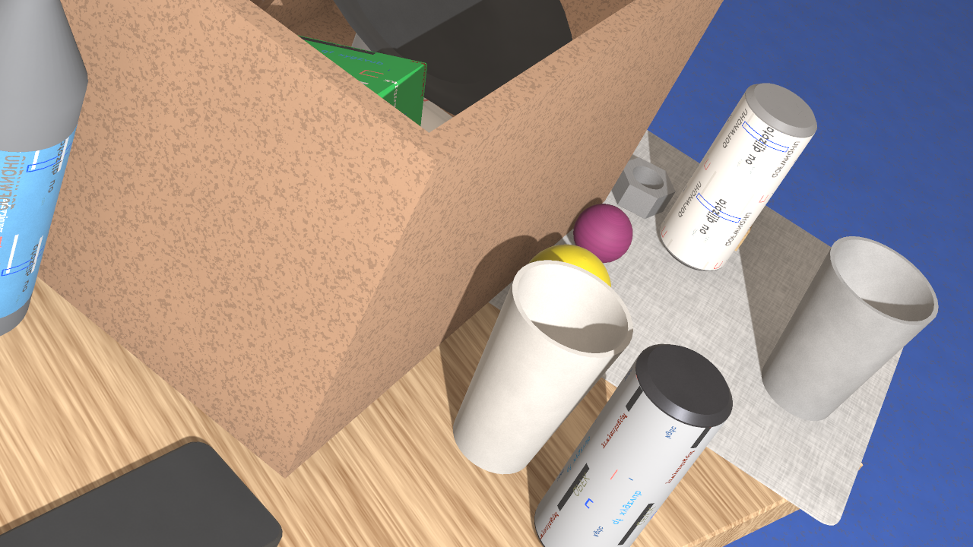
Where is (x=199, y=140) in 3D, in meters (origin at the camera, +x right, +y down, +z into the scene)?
(-0.133, -0.062, 0.667)

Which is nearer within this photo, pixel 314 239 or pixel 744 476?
pixel 314 239

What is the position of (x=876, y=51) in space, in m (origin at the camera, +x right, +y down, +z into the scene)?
(0.807, -0.461, 2.983)

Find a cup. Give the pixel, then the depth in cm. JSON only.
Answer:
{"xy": [537, 367], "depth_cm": 73.6}

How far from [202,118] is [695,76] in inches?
79.98

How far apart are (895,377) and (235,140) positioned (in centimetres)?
170.1

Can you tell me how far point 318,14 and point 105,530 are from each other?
49.2cm

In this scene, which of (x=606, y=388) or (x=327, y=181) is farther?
(x=606, y=388)

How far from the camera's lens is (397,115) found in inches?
24.24

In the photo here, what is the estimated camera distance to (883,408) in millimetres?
2108

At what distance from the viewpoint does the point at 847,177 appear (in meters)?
2.558

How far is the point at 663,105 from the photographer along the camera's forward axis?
248.8 centimetres

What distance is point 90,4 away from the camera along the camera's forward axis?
66.5 cm

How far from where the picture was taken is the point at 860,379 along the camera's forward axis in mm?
910

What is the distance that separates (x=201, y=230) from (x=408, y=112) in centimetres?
12.7

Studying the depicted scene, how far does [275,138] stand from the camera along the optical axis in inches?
25.31

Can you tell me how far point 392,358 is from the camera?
2.533 feet

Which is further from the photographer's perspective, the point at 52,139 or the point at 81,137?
the point at 81,137
